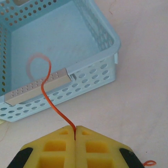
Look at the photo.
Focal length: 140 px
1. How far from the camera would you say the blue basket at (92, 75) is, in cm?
Roughly 17.6 centimeters from the viewpoint.
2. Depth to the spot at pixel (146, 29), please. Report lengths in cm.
It's 25.0 centimeters away.
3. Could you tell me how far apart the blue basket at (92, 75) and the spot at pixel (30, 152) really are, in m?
I'd say 0.129 meters.
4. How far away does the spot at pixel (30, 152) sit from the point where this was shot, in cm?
Roughly 5.9 centimeters.
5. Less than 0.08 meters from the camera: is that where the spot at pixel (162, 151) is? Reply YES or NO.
NO
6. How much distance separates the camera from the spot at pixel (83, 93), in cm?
Somewhere near 22.2 centimeters.
